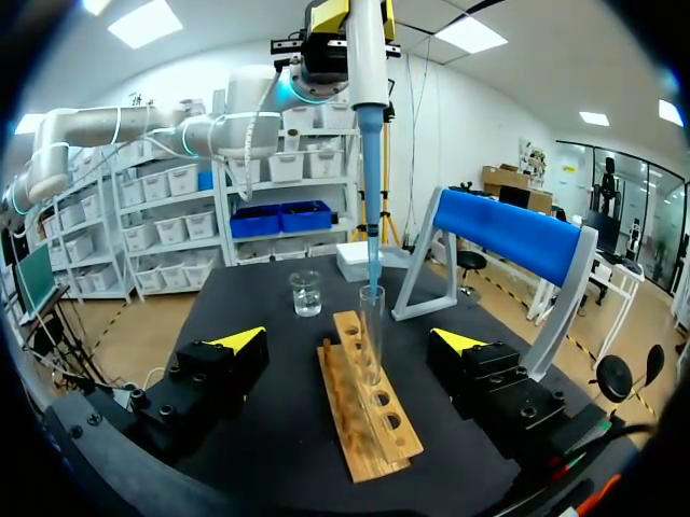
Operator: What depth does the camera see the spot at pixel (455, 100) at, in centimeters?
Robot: Roughly 235.7 cm.
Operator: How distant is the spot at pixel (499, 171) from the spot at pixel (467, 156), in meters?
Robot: Roughly 0.518 m.
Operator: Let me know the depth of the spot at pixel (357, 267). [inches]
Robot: Roughly 23.6 in.
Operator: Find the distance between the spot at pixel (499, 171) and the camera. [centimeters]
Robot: Roughly 253.4 cm.
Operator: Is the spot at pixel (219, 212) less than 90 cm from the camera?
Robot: No.
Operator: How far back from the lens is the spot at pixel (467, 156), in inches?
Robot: Roughly 106.1 in.
